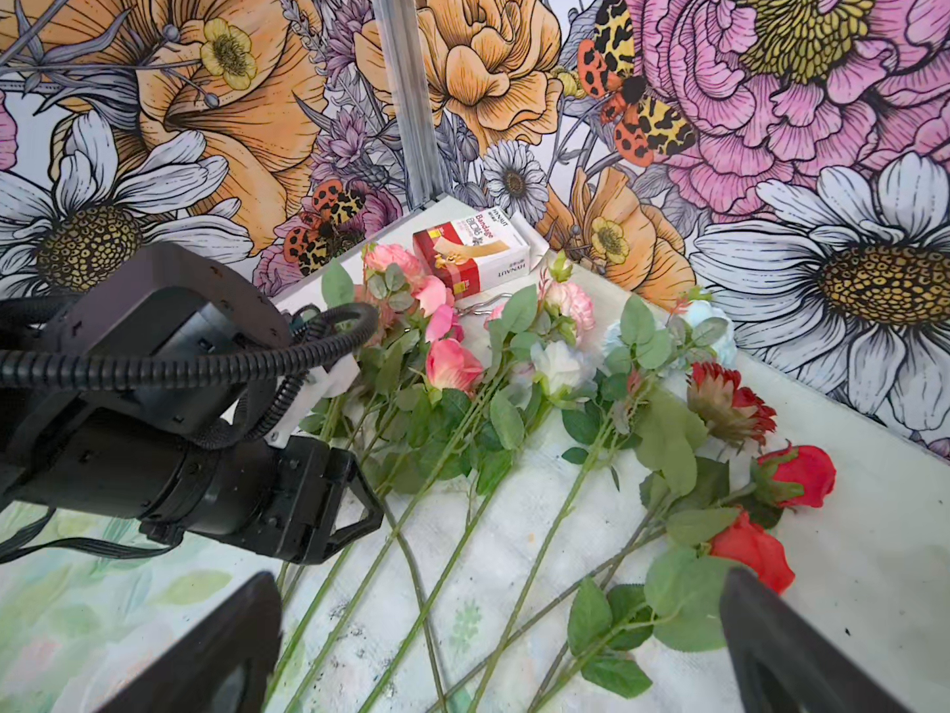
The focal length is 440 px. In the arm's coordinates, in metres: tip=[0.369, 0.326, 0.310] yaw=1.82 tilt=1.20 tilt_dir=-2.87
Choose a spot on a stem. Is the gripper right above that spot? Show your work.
Stem: at (503, 642)
Where the gripper would land: (526, 712)
Gap right in the image ≈ -0.016 m
Gap up in the image ≈ 0.037 m
Image right, in the arm's axes = (cos(yaw), sin(yaw)) = (cos(1.82), sin(1.82)) = (-0.247, 0.969)
Image up, in the arm's axes = (-sin(yaw), cos(yaw)) = (-0.969, -0.247)
Move = gap right × image right + gap up × image up = -0.016 × (-0.247, 0.969) + 0.037 × (-0.969, -0.247) = (-0.032, -0.025) m
Target = tip + move = (0.369, 0.326) + (-0.032, -0.025) = (0.337, 0.301) m
Distance to move = √((-0.032)² + (-0.025)²) = 0.041 m
Lined up (within 0.02 m)? 0.041 ≥ 0.02, so no
